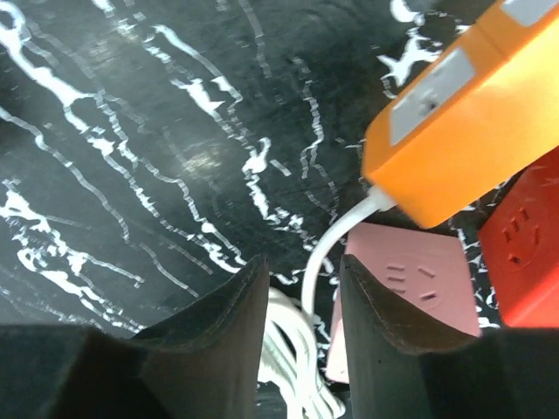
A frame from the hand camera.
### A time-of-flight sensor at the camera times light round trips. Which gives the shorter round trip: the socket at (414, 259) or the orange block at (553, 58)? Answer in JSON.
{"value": "the orange block"}

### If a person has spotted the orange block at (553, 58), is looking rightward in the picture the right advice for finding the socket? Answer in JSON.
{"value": "no"}

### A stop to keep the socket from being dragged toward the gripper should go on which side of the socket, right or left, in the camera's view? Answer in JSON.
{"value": "left"}

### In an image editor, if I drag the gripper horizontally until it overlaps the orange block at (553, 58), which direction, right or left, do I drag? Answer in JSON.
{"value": "right"}

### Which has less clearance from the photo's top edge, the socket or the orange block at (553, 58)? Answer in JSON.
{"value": "the orange block"}

